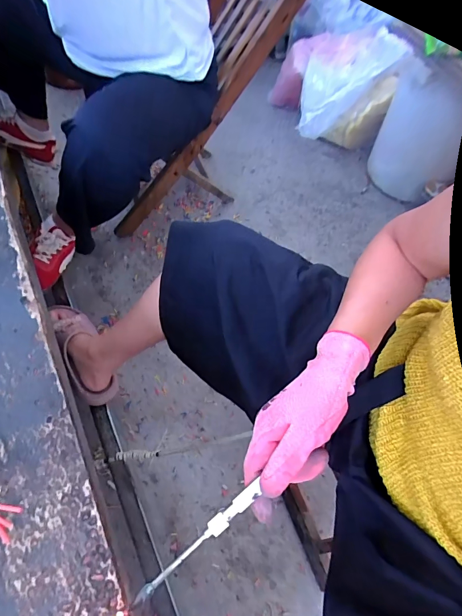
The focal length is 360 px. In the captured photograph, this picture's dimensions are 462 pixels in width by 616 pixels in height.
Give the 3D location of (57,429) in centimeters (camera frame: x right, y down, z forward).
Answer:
(-16.9, 11.9, 35.6)

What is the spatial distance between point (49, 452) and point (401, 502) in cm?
35.7

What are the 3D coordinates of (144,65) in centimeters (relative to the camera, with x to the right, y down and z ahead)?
(-17.6, -49.3, 74.2)

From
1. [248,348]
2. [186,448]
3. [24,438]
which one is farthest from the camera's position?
[186,448]

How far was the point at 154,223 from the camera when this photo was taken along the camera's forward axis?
1199 mm

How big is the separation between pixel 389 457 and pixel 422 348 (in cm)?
12.1

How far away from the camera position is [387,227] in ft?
1.346

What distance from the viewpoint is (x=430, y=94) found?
102.4 cm

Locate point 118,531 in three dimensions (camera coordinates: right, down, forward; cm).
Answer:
(-23.4, 46.6, 76.0)

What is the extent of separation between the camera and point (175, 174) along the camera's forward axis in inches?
41.64

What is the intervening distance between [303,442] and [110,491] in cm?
67.3

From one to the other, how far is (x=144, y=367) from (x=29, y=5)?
2.971 ft

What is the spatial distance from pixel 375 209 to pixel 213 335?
0.956 m

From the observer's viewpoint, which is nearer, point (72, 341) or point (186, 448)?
point (72, 341)

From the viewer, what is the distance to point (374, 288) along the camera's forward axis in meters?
0.383

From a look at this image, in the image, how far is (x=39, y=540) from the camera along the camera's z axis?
310mm

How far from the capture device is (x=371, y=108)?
1.290 meters

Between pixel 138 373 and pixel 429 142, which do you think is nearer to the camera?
pixel 138 373

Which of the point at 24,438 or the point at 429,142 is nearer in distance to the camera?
the point at 24,438

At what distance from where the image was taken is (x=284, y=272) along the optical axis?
0.501m

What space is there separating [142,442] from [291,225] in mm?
815

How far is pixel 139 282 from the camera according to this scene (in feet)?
3.611

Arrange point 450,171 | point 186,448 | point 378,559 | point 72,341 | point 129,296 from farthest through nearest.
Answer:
1. point 450,171
2. point 129,296
3. point 186,448
4. point 72,341
5. point 378,559
